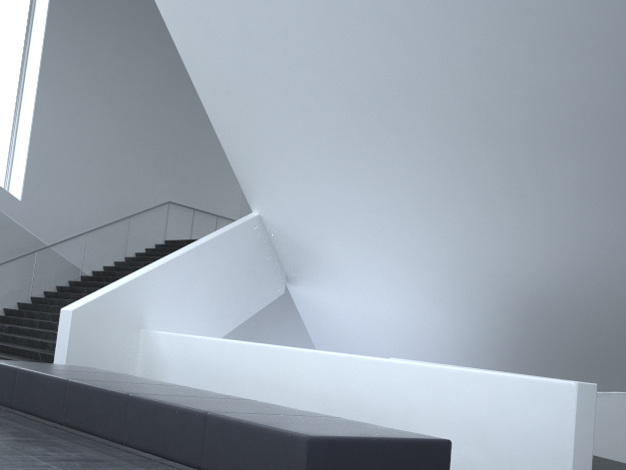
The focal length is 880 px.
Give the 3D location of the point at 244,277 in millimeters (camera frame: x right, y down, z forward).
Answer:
(-1390, 870, 17909)

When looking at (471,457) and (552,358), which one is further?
(552,358)

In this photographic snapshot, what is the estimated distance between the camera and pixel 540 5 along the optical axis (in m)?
9.05

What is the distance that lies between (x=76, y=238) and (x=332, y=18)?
39.9 ft

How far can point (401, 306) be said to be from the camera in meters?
16.6

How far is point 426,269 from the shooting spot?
14811mm

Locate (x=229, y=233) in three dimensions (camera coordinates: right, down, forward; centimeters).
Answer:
(-163, -4, 1725)

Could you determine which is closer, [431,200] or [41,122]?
[431,200]

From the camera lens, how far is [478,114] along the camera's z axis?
1095 centimetres

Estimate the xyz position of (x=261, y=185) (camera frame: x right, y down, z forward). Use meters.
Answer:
(-1.00, -0.97, 17.21)

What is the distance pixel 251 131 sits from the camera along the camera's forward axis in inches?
623

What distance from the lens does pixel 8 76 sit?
20571 millimetres

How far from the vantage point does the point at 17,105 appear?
20.7 meters

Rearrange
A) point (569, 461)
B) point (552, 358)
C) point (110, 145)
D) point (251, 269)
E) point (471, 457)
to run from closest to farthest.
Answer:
point (569, 461) < point (471, 457) < point (552, 358) < point (251, 269) < point (110, 145)

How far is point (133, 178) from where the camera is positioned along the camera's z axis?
76.9ft

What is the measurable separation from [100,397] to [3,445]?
36.2 inches

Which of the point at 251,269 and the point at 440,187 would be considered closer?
the point at 440,187

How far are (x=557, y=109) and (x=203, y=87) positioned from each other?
772cm

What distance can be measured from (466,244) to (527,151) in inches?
110

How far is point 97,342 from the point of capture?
1351 centimetres

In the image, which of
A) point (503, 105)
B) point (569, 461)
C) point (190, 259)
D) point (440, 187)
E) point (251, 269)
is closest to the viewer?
point (569, 461)

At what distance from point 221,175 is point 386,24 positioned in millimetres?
16203

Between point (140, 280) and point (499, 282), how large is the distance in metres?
5.74
